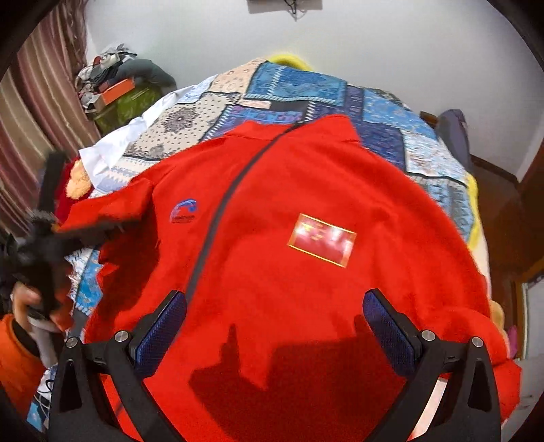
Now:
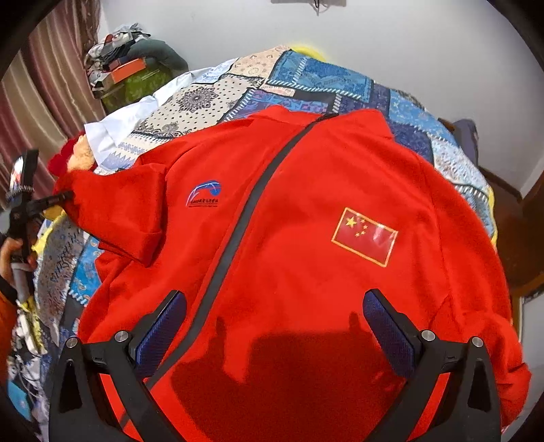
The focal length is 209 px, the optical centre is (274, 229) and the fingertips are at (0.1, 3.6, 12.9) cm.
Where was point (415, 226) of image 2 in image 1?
[375, 226]
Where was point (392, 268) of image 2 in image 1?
[352, 268]
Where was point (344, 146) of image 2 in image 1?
[305, 156]
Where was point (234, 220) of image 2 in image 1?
[204, 234]
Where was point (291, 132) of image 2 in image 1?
[257, 148]
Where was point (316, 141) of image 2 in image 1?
[277, 155]
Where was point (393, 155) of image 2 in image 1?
[351, 160]
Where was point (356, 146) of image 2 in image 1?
[316, 155]
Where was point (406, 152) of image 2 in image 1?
[365, 155]
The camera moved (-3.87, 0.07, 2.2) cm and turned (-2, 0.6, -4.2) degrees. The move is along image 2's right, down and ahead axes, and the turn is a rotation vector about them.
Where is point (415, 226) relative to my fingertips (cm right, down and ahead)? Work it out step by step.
In image 1: (375, 226)
Lens distortion: too large to triangulate
Depth by eye: about 17.2 cm
Right of the camera: about 13.9 cm
Down from the camera: about -0.3 cm
Offset = (right, down, depth) - fingertips = (13.9, -0.3, 17.2) - (0.1, 3.6, 12.9) = (13.8, -3.9, 4.3) cm
If I closed now, would that point be between the fingertips? no
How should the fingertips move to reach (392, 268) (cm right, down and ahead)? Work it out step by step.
In image 1: (352, 268)
Lens distortion: too large to triangulate
Depth by eye: about 16.4 cm
Right of the camera: about 10.6 cm
Down from the camera: about 3.5 cm
Offset = (right, down, depth) - fingertips = (10.6, 3.5, 16.4) - (0.1, 3.6, 12.9) = (10.5, -0.1, 3.5) cm
If I closed now, would that point be between the fingertips? no
